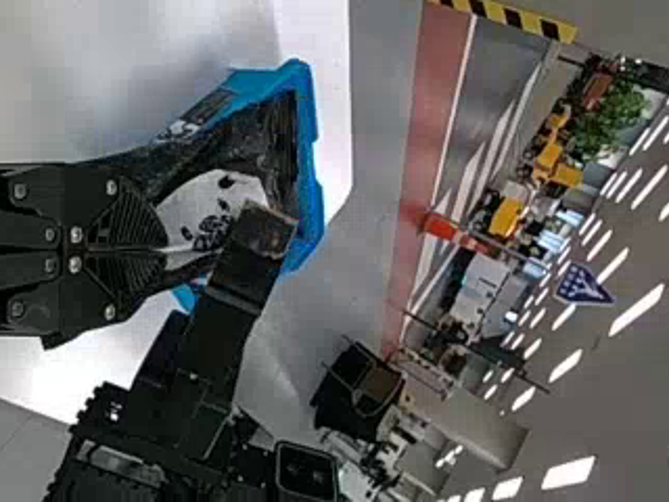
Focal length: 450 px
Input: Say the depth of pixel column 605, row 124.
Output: 379.8 inches
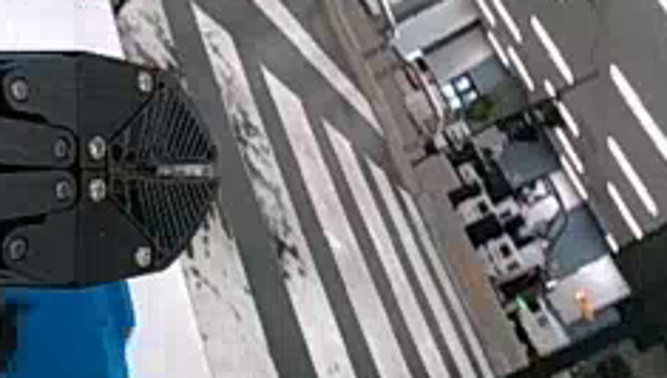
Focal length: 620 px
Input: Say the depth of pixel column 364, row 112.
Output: 270.6 inches
